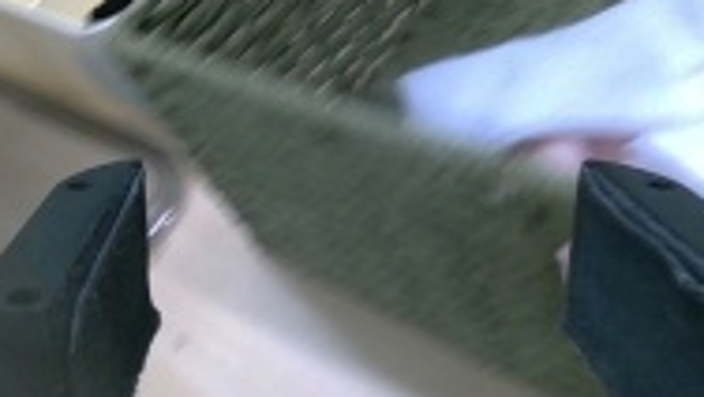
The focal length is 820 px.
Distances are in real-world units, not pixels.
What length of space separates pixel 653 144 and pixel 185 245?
18.8cm

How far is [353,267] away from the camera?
0.272m

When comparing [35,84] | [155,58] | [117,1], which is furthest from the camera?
[35,84]

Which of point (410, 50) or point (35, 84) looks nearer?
point (410, 50)

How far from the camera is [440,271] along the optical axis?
22.9 centimetres

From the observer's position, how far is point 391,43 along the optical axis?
35.2cm

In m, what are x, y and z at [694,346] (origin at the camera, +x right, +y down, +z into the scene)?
(0.031, 0.014, 0.078)

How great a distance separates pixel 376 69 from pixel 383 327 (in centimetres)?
11.8

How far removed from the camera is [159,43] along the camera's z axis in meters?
0.255

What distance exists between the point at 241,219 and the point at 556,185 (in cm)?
17.3

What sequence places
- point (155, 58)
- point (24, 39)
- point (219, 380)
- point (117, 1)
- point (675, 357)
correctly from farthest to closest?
point (24, 39) > point (117, 1) > point (219, 380) > point (155, 58) > point (675, 357)

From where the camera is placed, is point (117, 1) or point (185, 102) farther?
point (117, 1)

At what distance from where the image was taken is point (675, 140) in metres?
0.266

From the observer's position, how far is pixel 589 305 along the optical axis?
98 mm

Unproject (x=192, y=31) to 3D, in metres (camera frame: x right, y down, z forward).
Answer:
(-0.053, -0.055, 0.264)

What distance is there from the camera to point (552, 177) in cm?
15.7

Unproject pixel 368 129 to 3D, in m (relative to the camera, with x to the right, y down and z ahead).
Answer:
(0.003, -0.016, 0.184)

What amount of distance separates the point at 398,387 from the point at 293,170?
0.291 feet

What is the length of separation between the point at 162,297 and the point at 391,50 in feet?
0.469

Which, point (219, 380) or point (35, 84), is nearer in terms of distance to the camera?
point (219, 380)

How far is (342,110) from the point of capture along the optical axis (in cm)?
19.0

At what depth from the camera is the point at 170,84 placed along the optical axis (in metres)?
0.234

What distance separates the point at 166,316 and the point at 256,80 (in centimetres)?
15.2
